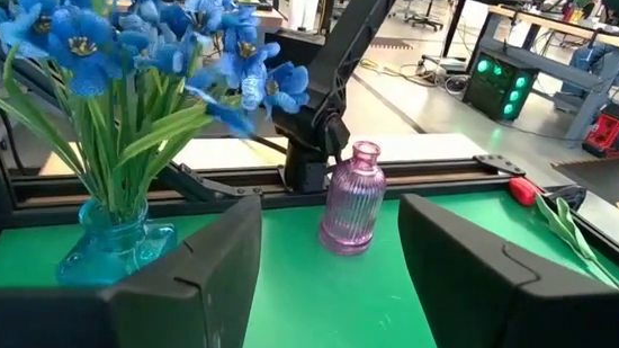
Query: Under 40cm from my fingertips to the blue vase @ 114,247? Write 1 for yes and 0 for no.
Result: 1
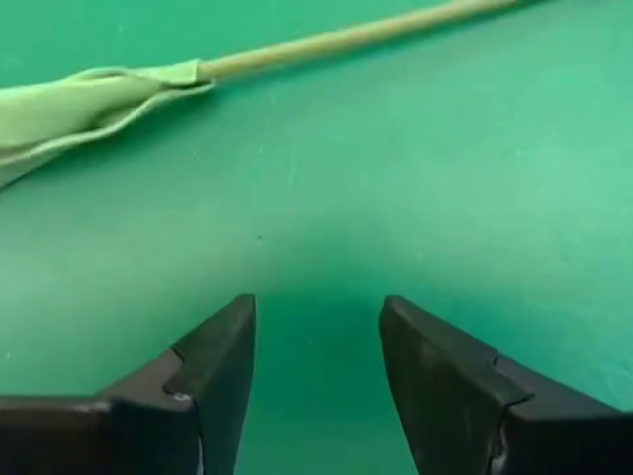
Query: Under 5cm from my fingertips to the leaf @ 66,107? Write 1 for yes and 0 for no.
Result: 0
